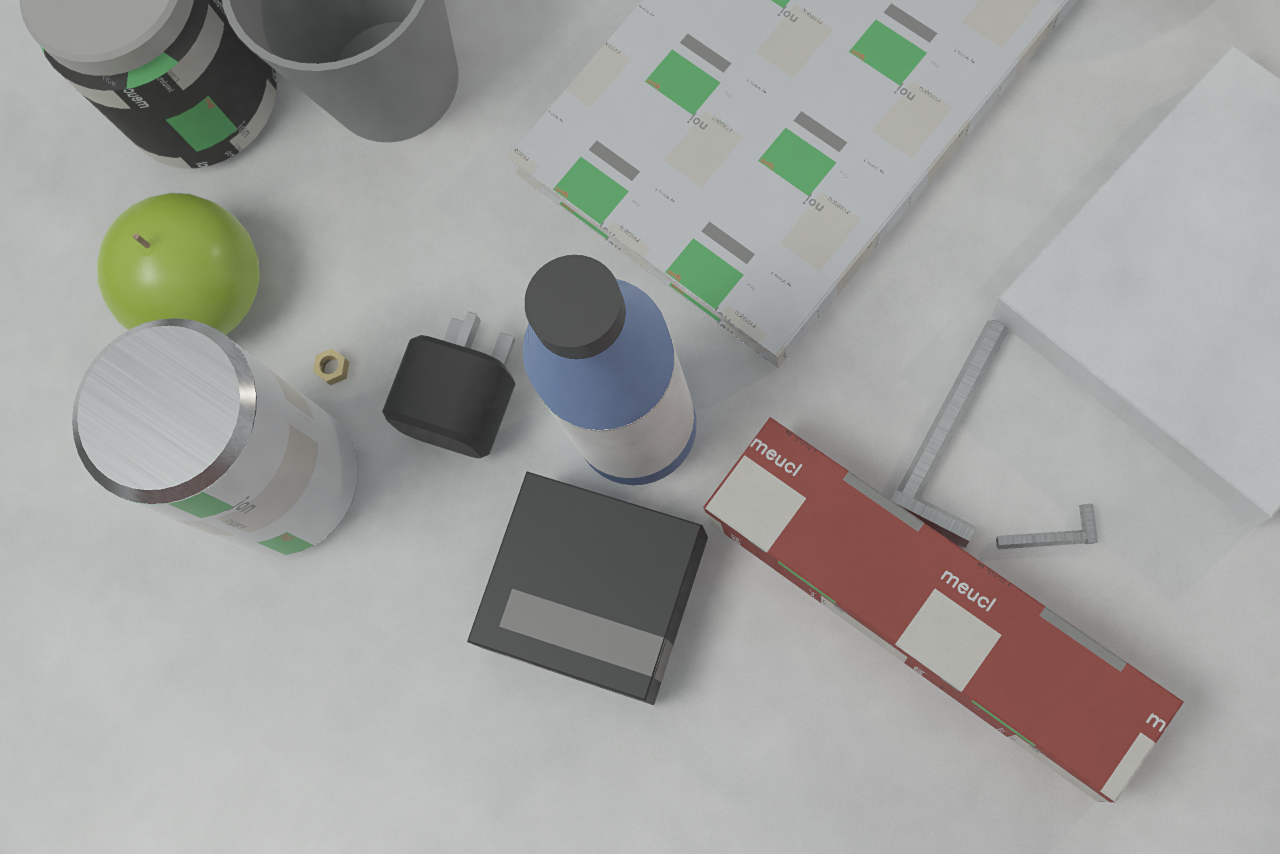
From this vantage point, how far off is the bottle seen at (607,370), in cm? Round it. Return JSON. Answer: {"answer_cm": 47}
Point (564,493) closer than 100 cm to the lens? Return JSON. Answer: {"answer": true}
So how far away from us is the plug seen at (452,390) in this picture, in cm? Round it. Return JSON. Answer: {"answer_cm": 57}
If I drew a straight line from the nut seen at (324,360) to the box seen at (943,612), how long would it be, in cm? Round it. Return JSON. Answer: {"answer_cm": 28}
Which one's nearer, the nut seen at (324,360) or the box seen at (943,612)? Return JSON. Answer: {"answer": "box"}
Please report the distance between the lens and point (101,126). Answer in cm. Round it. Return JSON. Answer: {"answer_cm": 66}
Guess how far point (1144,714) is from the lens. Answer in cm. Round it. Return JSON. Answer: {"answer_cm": 51}
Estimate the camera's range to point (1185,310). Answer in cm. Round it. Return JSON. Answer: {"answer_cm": 56}
